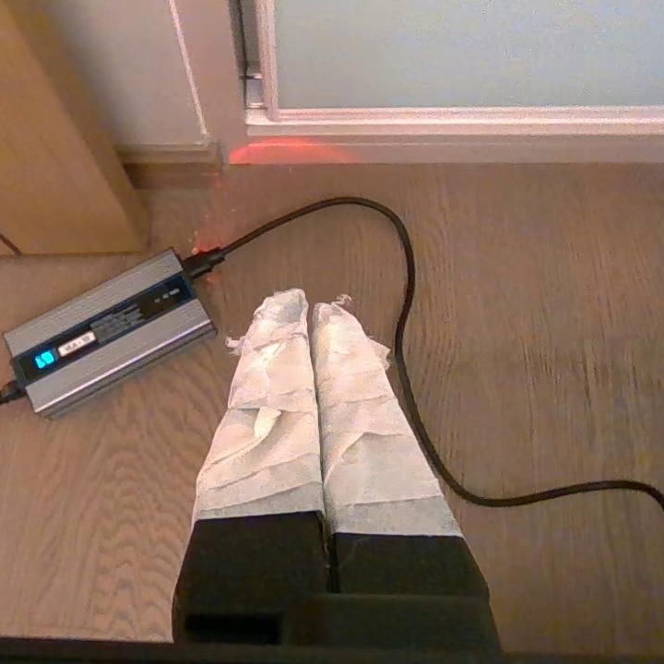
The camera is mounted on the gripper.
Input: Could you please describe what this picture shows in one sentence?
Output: Two gripper fingers wrapped in white material point over a wood-look floor, where a grey metal device with a lit blue display and a black cable lies near a white-framed panel.
Input: Tell me if the charger box at 111,333 would slide into a 2 inches opening without touching the sides. Reply YES or NO.
Output: NO
Input: Longest side of the charger box at 111,333 — how long? (in inches) No need to be exact. Write numbers in words.
Output: Nine inches
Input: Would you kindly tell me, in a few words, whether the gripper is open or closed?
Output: Closed, or very nearly so.
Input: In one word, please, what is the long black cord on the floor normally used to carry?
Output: Electricity
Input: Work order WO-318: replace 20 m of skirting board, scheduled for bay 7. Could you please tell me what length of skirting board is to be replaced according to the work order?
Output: The work order lists 20 m of skirting board to be replaced.
